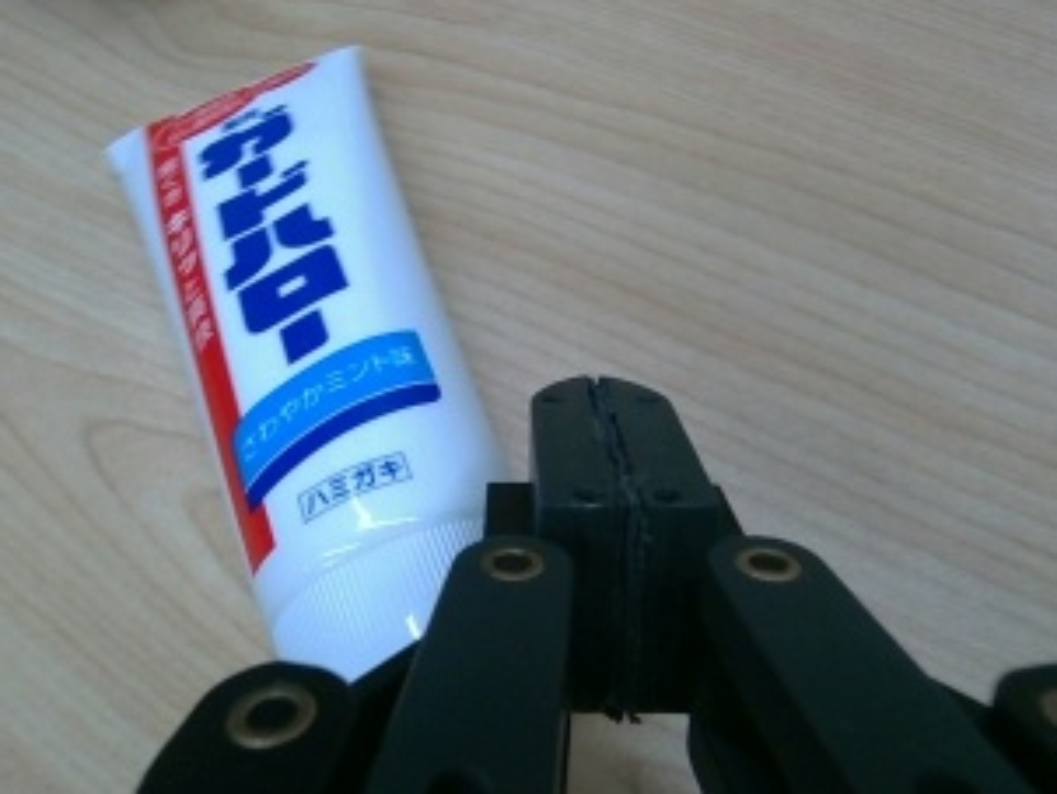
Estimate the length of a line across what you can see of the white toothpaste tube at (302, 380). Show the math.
True size ≈ 4.5 cm
Edge pixels: (209, 413), (450, 328)
Size in pixels = sqrt((450 - 209)^2 + (413 - 328)^2) = 256 px
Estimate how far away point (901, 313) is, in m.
0.148
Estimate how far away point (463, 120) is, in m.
0.178
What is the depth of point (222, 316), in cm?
13.8
